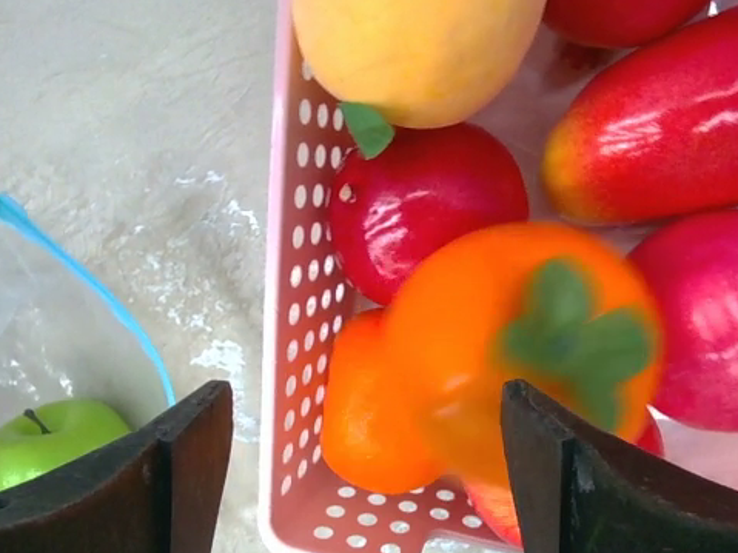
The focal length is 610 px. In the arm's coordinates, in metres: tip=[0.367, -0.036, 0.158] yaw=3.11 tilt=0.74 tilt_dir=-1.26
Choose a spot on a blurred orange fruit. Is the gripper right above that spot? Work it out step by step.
Blurred orange fruit: at (523, 344)
Spot straight below the gripper: (395, 363)
Error right in the image ≈ 0.036 m
Error up in the image ≈ 0.008 m
Image right, in the arm's axes = (cos(yaw), sin(yaw)) = (cos(3.11), sin(3.11)) = (-1.000, 0.032)
Image up, in the arm's axes = (-sin(yaw), cos(yaw)) = (-0.032, -1.000)
Move = error right × image right + error up × image up = 0.036 × (-1.000, 0.032) + 0.008 × (-0.032, -1.000) = (-0.036, -0.007) m
Goal = tip + move = (0.367, -0.036) + (-0.036, -0.007) = (0.331, -0.043) m
Length of the move = √((-0.036)² + (-0.007)²) = 0.037 m
Lined up (within 0.02 m)? 0.037 ≥ 0.02, so no
